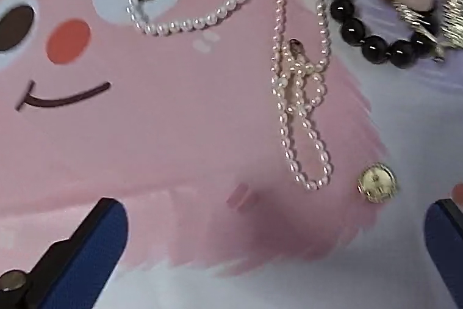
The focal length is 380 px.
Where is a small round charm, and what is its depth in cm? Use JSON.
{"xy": [377, 182], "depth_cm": 18.4}
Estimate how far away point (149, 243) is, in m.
0.17
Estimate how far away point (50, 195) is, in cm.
18.0
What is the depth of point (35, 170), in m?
0.18
